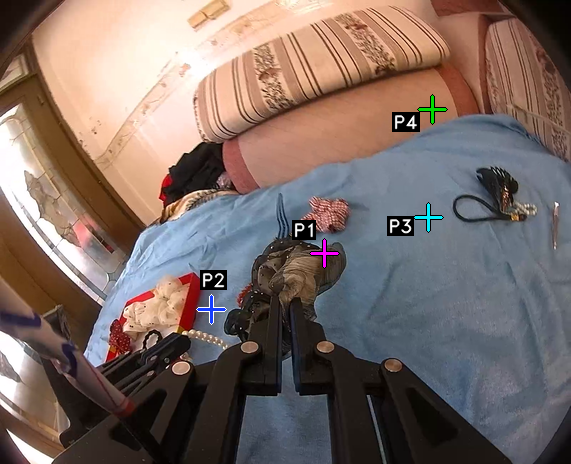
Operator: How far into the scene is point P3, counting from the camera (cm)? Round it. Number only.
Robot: 25
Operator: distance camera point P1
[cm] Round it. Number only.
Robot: 15
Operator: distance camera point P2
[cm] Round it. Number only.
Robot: 34
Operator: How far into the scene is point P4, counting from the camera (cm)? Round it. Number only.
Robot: 37
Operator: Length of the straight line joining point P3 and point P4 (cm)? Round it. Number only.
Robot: 37
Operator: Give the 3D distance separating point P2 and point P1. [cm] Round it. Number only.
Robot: 26
